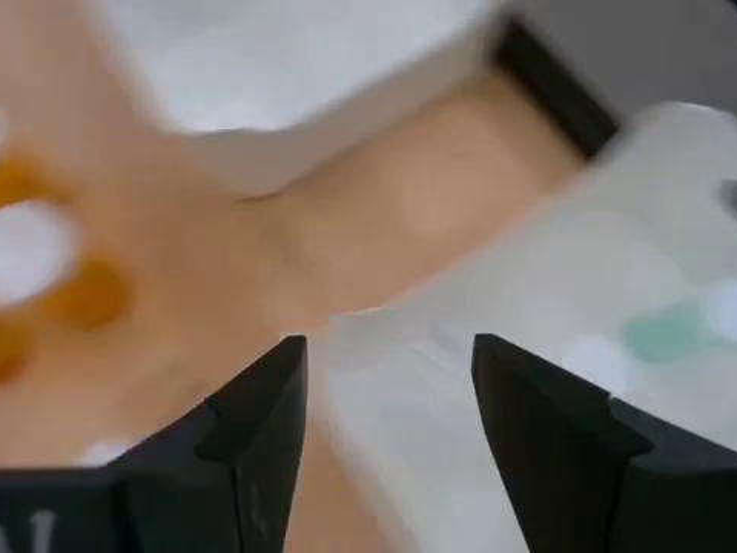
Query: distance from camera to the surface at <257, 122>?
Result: 29.4 cm
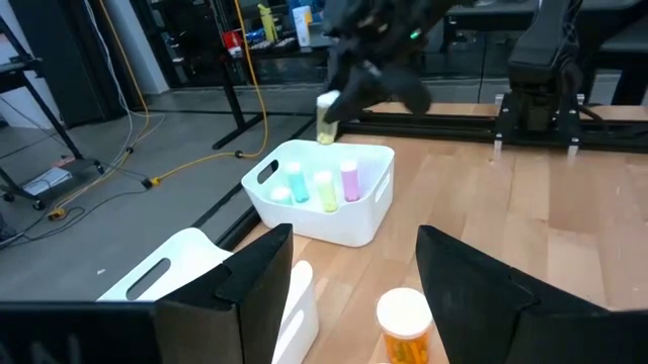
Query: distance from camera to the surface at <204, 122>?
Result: 370.6 cm
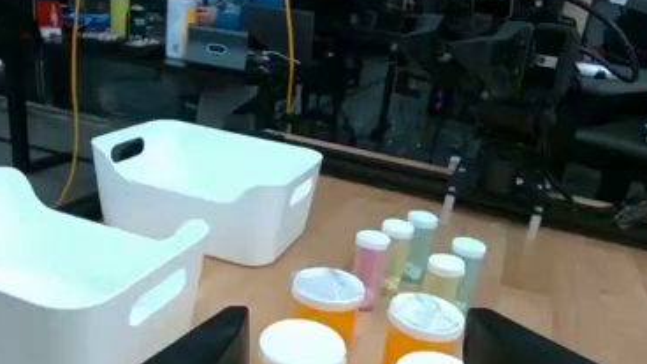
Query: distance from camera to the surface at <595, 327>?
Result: 49.1 cm
